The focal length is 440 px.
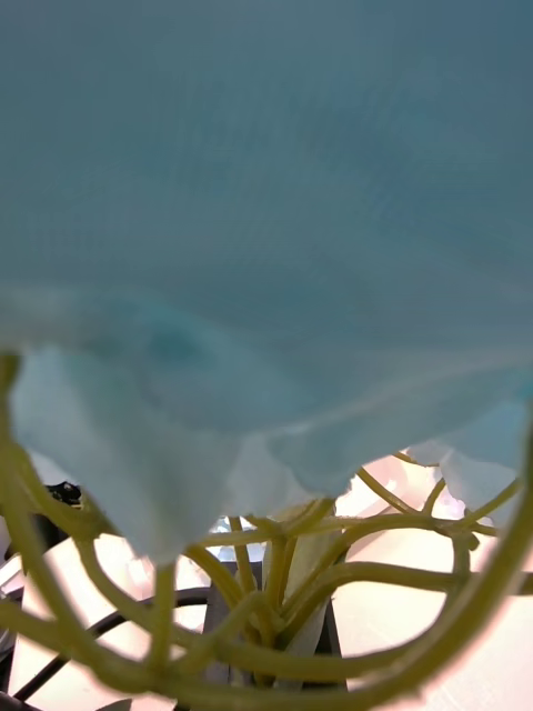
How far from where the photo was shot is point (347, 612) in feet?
1.616

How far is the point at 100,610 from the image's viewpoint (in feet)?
2.110

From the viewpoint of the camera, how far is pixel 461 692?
0.383m

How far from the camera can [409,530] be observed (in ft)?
1.846

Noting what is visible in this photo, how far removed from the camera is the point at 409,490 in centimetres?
63.0

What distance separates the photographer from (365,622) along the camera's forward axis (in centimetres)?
47.3
